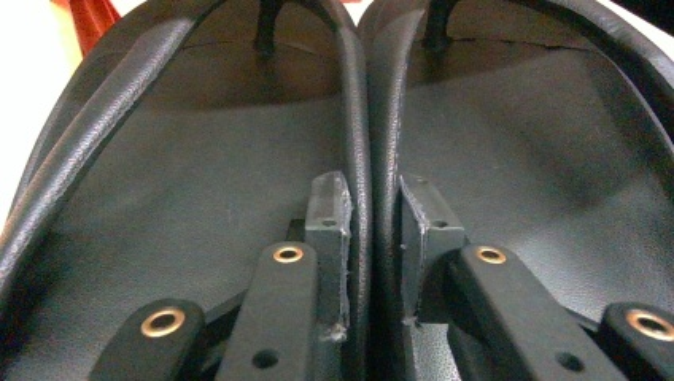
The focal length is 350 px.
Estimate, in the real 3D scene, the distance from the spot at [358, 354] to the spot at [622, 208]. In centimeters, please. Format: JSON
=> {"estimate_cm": 11.6}
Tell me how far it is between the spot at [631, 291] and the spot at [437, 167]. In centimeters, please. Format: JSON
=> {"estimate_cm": 7.1}
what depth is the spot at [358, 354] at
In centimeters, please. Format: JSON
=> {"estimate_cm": 8.0}
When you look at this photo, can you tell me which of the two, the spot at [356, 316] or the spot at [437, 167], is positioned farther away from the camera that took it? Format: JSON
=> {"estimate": "spot at [437, 167]"}
